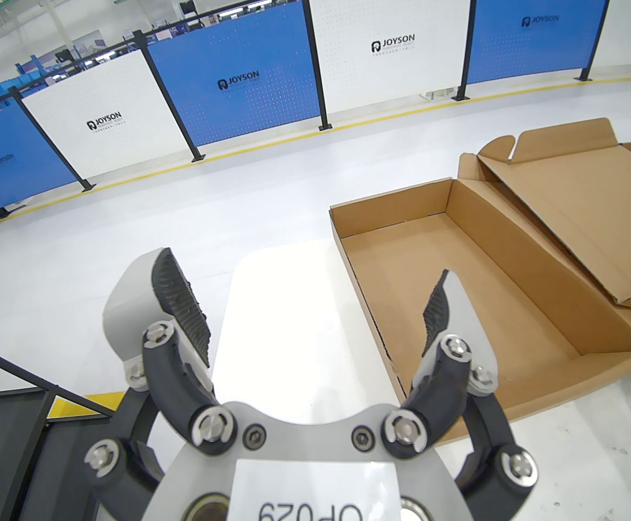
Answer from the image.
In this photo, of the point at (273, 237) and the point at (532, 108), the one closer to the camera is the point at (273, 237).
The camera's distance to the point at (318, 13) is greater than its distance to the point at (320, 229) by 0.4m.
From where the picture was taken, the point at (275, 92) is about 2.4m away.
